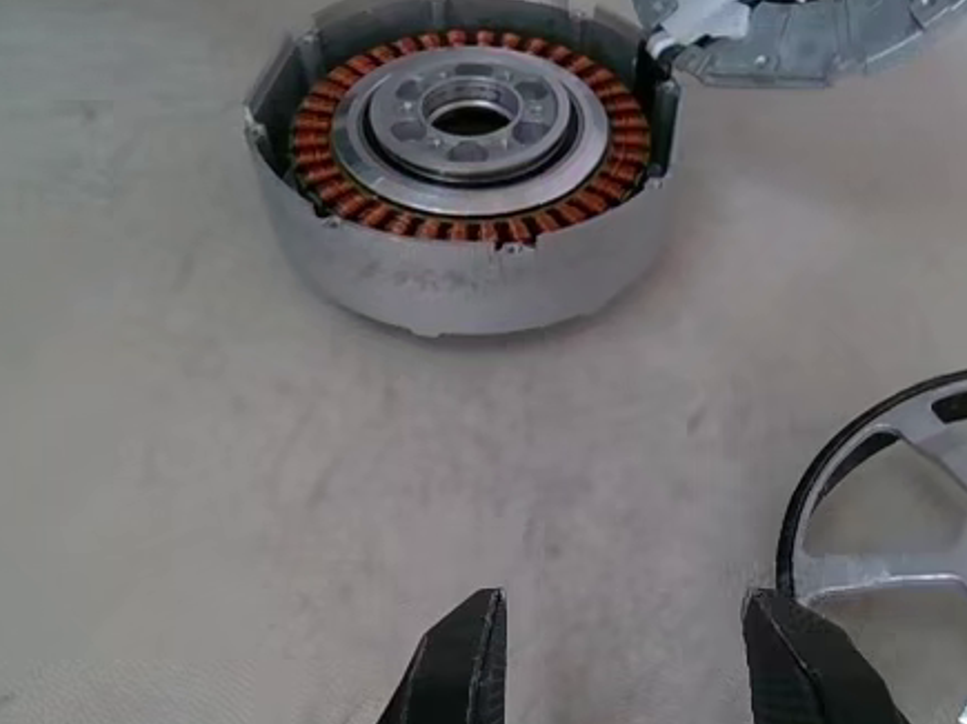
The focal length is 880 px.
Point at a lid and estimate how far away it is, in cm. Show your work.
Position in the image: (741, 23)
Opposite edges: (641, 22), (952, 22)
Apparent span = 952 − 641 = 311 px
True span ≈ 6.2 cm
Distance from the camera = focal length × true span ÷ apparent span = 880 × 6.2 ÷ 311 = 17.5 cm
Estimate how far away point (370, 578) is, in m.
0.145
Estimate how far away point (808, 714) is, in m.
0.076
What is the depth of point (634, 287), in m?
0.185
